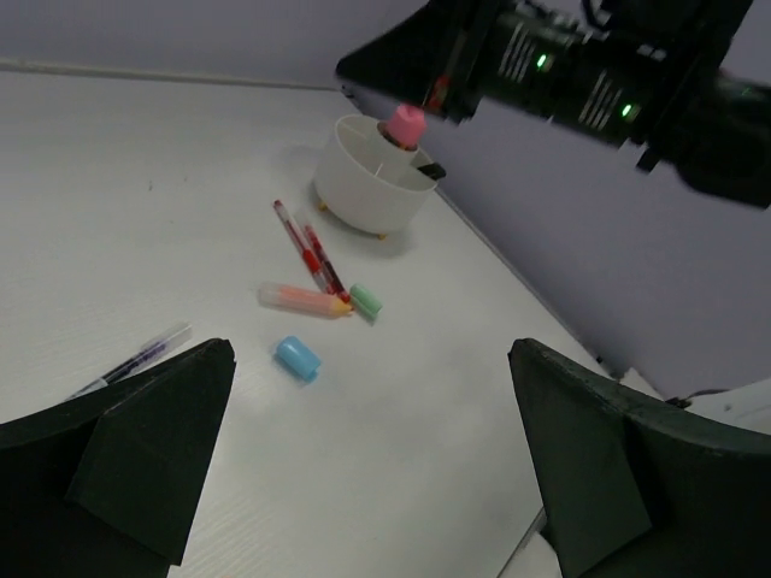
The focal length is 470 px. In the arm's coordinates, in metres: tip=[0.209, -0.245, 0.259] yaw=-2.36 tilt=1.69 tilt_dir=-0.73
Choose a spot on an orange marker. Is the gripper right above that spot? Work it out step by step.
Orange marker: pixel (301, 299)
Spot straight below the gripper: (200, 573)
Offset right in the picture ~ 0.027 m
Offset up in the picture ~ 0.253 m
Picture right, in the arm's axes = (cos(yaw), sin(yaw)) = (cos(-2.36), sin(-2.36)) = (-0.710, -0.704)
Picture up, in the arm's axes = (-sin(yaw), cos(yaw)) = (0.704, -0.710)
Move = offset right * picture right + offset up * picture up = 0.027 * (-0.710, -0.704) + 0.253 * (0.704, -0.710) = (0.159, -0.199) m
New position = tip + move = (0.209, -0.245) + (0.159, -0.199) = (0.368, -0.444) m
Length of the move = sqrt(0.159**2 + (-0.199)**2) = 0.255 m
Lined up (within 0.02 m)? 0.255 >= 0.02, so no
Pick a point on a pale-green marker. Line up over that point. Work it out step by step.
Pale-green marker: pixel (365, 300)
Spot straight below the gripper: (200, 573)
Offset right in the picture ~ 0.097 m
Offset up in the picture ~ 0.280 m
Picture right, in the arm's axes = (cos(yaw), sin(yaw)) = (cos(-2.36), sin(-2.36)) = (-0.710, -0.704)
Picture up, in the arm's axes = (-sin(yaw), cos(yaw)) = (0.704, -0.710)
Move = offset right * picture right + offset up * picture up = 0.097 * (-0.710, -0.704) + 0.280 * (0.704, -0.710) = (0.128, -0.267) m
New position = tip + move = (0.209, -0.245) + (0.128, -0.267) = (0.337, -0.512) m
Length of the move = sqrt(0.128**2 + (-0.267)**2) = 0.296 m
Lined up to begin with (within 0.02 m)? 0.296 >= 0.02, so no
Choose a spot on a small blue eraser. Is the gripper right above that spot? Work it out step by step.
Small blue eraser: pixel (295, 357)
Spot straight below the gripper: (200, 573)
Offset right in the picture ~ 0.033 m
Offset up in the picture ~ 0.179 m
Picture right, in the arm's axes = (cos(yaw), sin(yaw)) = (cos(-2.36), sin(-2.36)) = (-0.710, -0.704)
Picture up, in the arm's axes = (-sin(yaw), cos(yaw)) = (0.704, -0.710)
Move = offset right * picture right + offset up * picture up = 0.033 * (-0.710, -0.704) + 0.179 * (0.704, -0.710) = (0.103, -0.150) m
New position = tip + move = (0.209, -0.245) + (0.103, -0.150) = (0.312, -0.395) m
Length of the move = sqrt(0.103**2 + (-0.150)**2) = 0.182 m
Lined up (within 0.02 m)? 0.182 >= 0.02, so no
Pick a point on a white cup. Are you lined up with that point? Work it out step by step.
White cup: pixel (362, 193)
Spot straight below the gripper: (200, 573)
Offset right in the picture ~ 0.061 m
Offset up in the picture ~ 0.400 m
Picture right, in the arm's axes = (cos(yaw), sin(yaw)) = (cos(-2.36), sin(-2.36)) = (-0.710, -0.704)
Picture up, in the arm's axes = (-sin(yaw), cos(yaw)) = (0.704, -0.710)
Move = offset right * picture right + offset up * picture up = 0.061 * (-0.710, -0.704) + 0.400 * (0.704, -0.710) = (0.238, -0.327) m
New position = tip + move = (0.209, -0.245) + (0.238, -0.327) = (0.447, -0.572) m
Length of the move = sqrt(0.238**2 + (-0.327)**2) = 0.404 m
Lined up (within 0.02 m)? 0.404 >= 0.02, so no
